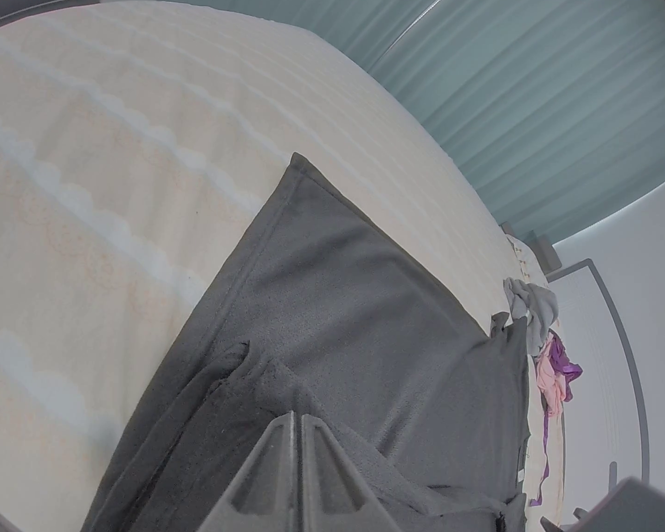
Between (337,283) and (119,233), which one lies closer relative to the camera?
(119,233)

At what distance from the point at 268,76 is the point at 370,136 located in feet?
0.628

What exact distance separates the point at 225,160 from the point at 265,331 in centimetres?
13.0

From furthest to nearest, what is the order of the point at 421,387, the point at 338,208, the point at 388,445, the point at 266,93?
the point at 266,93 > the point at 338,208 > the point at 421,387 > the point at 388,445

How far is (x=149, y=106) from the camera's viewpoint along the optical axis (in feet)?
0.454

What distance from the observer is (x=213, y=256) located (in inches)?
4.88

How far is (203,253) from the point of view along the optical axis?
121mm

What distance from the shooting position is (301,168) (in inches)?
8.19

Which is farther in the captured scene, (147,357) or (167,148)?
(167,148)

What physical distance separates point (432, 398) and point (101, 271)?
245mm

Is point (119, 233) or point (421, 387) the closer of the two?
point (119, 233)

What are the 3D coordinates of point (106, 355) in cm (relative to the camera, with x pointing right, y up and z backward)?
(-9.4, -3.5, -7.0)

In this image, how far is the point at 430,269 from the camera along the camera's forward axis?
294 mm

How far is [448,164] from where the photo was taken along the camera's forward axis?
92.8cm

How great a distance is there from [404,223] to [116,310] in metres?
0.300

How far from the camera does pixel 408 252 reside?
0.898 feet

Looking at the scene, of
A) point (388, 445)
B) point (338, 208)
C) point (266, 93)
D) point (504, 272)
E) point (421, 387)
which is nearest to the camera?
point (388, 445)

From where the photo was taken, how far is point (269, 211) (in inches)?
6.46

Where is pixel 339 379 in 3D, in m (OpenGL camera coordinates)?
(0.006, -0.069, -0.137)

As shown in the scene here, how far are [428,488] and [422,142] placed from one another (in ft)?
2.944

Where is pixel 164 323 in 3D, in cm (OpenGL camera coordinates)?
(-7.7, -2.5, -9.2)

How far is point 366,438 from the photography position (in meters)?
0.127

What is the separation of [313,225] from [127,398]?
158 mm
